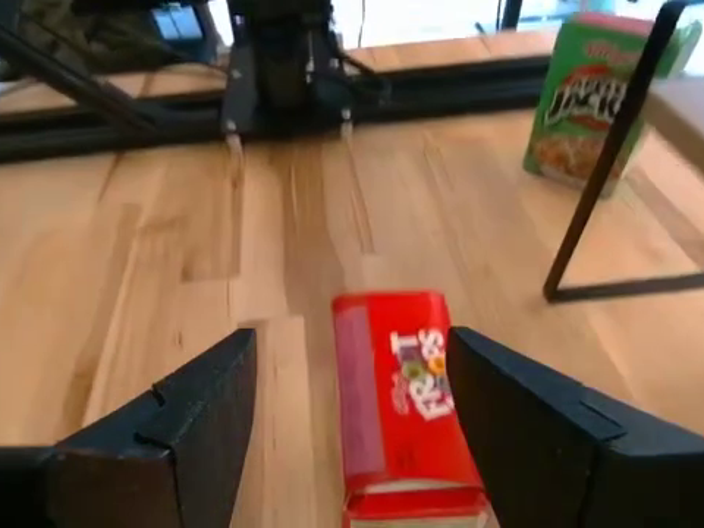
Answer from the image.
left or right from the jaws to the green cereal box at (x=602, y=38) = Right
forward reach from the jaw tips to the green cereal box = 24.7 centimeters
